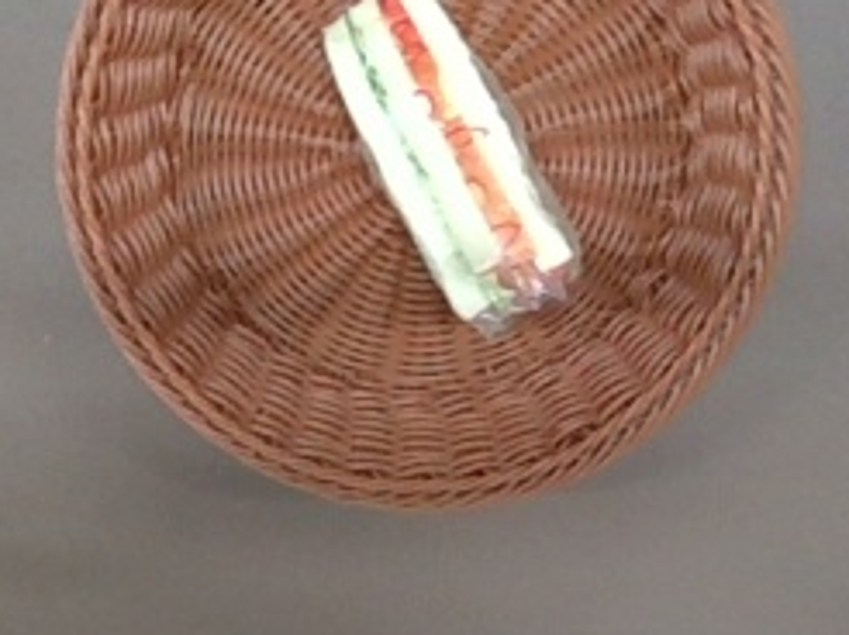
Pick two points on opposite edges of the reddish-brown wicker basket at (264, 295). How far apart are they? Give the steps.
Real size: about 28.9 cm
Edges: (60, 134), (795, 134)
Size in pixels = 795 - 60 = 735 px
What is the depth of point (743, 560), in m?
0.633
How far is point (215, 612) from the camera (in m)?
0.651
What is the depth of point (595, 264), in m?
0.581
